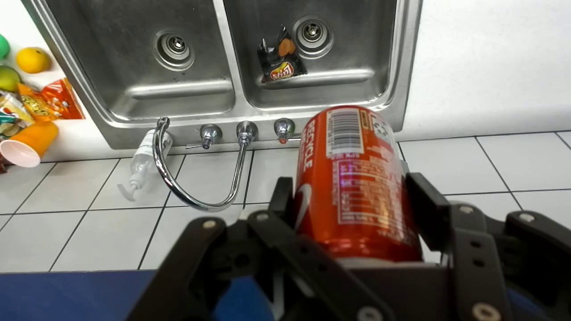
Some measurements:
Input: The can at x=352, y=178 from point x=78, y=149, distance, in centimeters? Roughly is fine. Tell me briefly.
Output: From the can at x=352, y=178 to point x=78, y=149 it is 104cm.
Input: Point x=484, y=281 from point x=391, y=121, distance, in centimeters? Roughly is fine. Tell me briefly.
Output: From point x=484, y=281 to point x=391, y=121 it is 82cm.
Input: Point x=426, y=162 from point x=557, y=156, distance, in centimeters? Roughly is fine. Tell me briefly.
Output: From point x=426, y=162 to point x=557, y=156 it is 31cm.
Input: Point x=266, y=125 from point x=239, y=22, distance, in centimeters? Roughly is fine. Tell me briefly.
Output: From point x=266, y=125 to point x=239, y=22 it is 27cm.
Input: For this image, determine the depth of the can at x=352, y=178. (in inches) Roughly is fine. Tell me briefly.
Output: The can at x=352, y=178 lies at roughly 5in from the camera.
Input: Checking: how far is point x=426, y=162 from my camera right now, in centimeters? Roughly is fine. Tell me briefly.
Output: Measured from the camera, point x=426, y=162 is 84cm away.
